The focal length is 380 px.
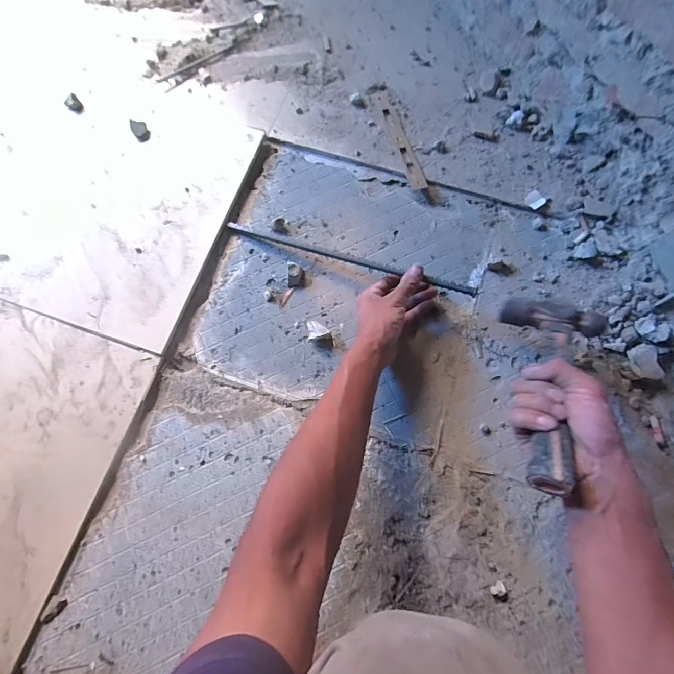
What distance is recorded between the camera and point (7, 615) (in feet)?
1.45

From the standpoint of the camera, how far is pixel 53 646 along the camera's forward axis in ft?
1.44

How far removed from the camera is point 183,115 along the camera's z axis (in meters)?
0.62

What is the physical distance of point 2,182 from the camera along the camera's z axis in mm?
598

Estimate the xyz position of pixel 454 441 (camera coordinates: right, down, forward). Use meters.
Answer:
(0.156, 0.139, 0.497)

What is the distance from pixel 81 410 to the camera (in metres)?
0.51

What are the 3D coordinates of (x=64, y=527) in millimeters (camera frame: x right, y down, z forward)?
(-339, 236, 466)

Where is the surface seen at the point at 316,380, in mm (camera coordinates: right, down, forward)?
(-28, 61, 523)

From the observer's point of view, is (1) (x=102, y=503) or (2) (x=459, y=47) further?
(2) (x=459, y=47)

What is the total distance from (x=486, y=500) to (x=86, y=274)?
0.64m

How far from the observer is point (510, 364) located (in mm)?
521

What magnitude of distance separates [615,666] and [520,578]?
17.9 centimetres

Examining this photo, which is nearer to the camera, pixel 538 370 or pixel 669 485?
pixel 538 370

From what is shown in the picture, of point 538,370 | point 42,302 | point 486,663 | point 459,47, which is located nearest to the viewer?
point 486,663

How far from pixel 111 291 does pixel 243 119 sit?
1.154ft

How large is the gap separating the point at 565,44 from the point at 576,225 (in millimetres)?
258

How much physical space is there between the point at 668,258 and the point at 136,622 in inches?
32.40

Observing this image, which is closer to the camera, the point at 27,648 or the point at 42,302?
the point at 27,648

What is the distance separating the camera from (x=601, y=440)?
32.1 cm

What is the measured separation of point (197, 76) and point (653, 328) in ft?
2.68

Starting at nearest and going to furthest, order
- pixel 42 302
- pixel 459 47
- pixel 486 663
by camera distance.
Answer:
pixel 486 663 < pixel 42 302 < pixel 459 47

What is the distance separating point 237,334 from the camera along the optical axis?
0.54 meters

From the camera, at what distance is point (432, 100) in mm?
635
